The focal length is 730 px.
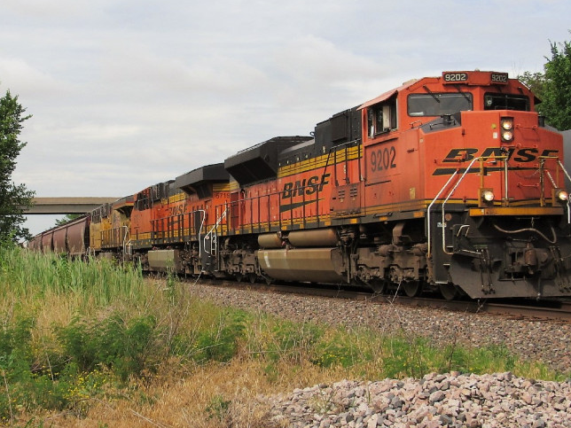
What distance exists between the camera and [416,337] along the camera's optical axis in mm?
8259

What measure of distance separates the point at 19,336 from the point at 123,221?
23.6m

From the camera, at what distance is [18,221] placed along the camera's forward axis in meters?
24.7

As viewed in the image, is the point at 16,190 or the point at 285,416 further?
the point at 16,190

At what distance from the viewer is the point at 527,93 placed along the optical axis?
41.3 ft

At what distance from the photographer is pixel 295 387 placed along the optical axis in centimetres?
610

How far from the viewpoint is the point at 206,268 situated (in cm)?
2092

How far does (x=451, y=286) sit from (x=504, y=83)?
3463 mm

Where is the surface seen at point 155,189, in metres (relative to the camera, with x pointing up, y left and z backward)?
(0.94, 4.91, -27.31)

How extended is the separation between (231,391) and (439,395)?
1737mm

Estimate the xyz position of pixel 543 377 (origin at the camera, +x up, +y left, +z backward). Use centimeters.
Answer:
(-137, -215, -629)

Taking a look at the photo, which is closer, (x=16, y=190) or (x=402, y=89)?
(x=402, y=89)

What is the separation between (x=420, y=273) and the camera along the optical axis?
39.8ft

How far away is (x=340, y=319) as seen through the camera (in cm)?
1015

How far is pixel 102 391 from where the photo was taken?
612 cm

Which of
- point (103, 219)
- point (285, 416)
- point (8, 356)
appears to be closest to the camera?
point (285, 416)

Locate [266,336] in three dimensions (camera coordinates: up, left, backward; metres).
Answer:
(-1.29, 0.20, -7.71)

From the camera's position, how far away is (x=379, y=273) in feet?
42.6

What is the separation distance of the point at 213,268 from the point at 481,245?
10.9m

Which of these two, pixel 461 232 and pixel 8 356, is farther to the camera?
pixel 461 232

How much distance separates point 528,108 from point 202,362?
26.6ft

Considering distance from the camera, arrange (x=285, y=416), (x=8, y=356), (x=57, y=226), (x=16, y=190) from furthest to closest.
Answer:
1. (x=57, y=226)
2. (x=16, y=190)
3. (x=8, y=356)
4. (x=285, y=416)

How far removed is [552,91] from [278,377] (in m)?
23.2
